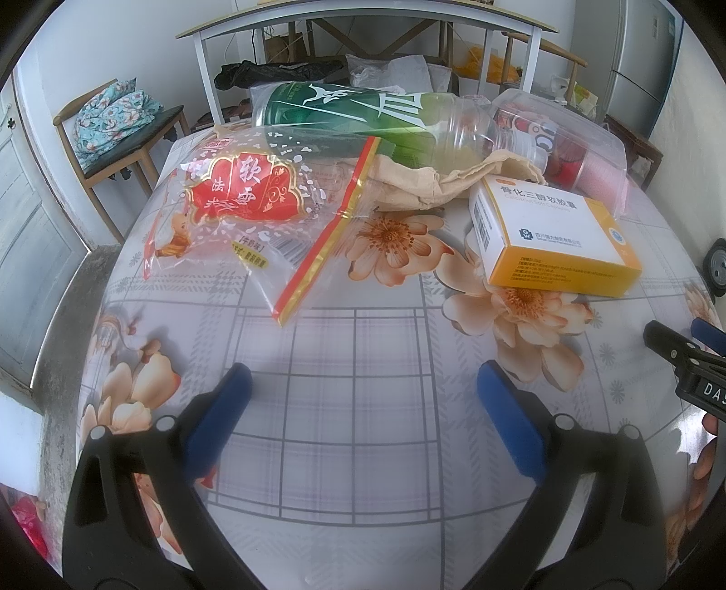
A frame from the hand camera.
(1) Depth-wise, which is further back, the point at (233, 219) or the point at (542, 420)?
Solution: point at (233, 219)
(2) How far into the scene is the point at (167, 163), counting from the camera in cm? A rough figure will do. Just the number.
Solution: 33
(3) Of the point at (186, 149) and the point at (295, 253), which sits deeper in the scene?
Solution: point at (186, 149)
(4) What is the distance between the camera and the point at (223, 227) in cm? A rough figure will do. Just the number.
Solution: 14
(5) Tell me the distance from the viewpoint to the point at (306, 181). Use cm. A rough figure will do. Just the number.
Solution: 15
